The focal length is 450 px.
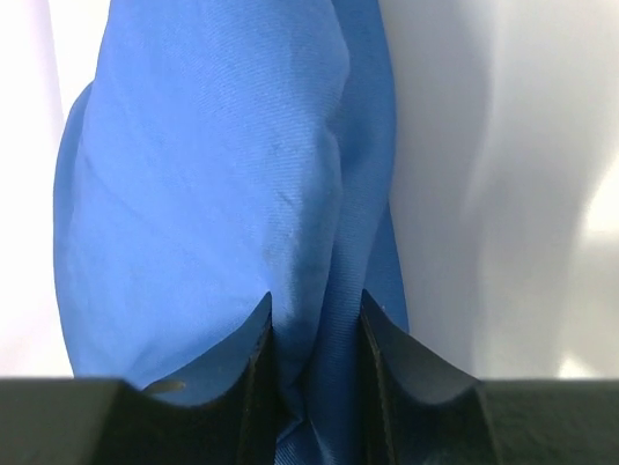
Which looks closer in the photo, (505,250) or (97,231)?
(505,250)

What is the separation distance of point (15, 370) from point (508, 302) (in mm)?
818

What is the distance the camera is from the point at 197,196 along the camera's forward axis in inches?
6.37

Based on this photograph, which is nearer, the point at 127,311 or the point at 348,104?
the point at 348,104

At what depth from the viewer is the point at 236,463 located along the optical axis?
0.065 m

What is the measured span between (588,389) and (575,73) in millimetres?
104

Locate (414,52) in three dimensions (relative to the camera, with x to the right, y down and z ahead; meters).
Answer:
(0.036, -0.061, 0.152)

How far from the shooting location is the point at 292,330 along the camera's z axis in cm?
11.1

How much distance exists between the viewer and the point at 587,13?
10.7cm

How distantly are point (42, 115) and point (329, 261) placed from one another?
0.708m

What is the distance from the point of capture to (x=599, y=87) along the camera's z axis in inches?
4.20

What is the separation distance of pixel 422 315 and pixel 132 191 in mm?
137

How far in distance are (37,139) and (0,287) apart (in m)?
0.232

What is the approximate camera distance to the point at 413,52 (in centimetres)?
15.3

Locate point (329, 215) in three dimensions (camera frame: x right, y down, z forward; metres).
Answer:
(0.005, -0.004, 0.117)

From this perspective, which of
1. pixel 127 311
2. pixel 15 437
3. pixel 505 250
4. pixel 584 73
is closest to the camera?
pixel 15 437

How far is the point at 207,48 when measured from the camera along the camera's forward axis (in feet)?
0.449

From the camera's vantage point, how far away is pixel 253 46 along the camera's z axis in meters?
0.125

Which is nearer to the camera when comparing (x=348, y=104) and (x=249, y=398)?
(x=249, y=398)

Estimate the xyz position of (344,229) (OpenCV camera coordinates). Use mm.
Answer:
(10, -1, 124)

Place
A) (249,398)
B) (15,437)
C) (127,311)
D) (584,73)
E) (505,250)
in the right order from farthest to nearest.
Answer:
(127,311), (505,250), (584,73), (249,398), (15,437)

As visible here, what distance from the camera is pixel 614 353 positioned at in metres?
0.112

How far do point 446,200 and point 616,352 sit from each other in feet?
0.214
